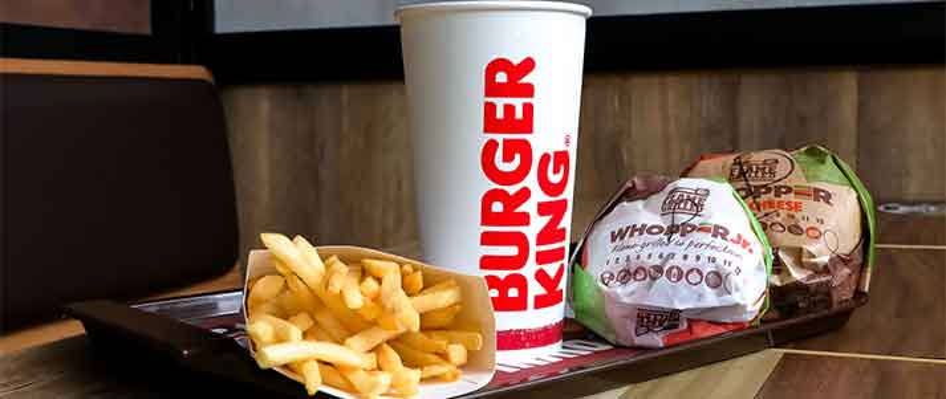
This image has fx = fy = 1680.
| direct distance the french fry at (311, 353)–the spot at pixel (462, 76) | 16.2 cm |
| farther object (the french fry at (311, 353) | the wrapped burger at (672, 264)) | the wrapped burger |
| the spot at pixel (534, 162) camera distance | 77.7 cm |
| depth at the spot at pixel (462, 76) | 77.5 cm |
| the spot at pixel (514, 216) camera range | 78.0 cm |
